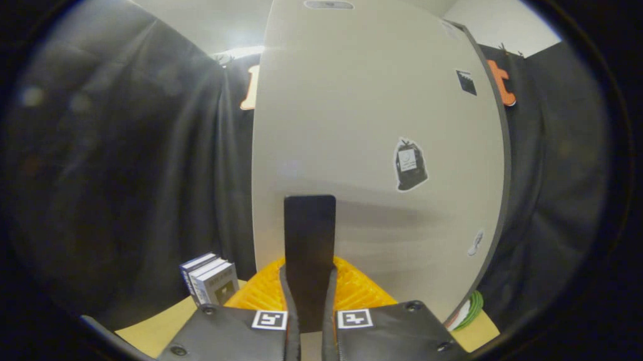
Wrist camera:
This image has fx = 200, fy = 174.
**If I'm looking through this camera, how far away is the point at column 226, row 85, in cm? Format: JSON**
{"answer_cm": 90.4}

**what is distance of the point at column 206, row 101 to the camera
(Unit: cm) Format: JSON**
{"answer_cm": 79.4}

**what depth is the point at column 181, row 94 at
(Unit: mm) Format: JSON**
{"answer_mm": 625}

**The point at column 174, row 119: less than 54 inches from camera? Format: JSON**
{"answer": true}

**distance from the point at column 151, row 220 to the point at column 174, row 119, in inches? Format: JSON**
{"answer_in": 17.6}

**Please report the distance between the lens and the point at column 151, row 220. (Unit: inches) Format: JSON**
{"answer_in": 19.9}

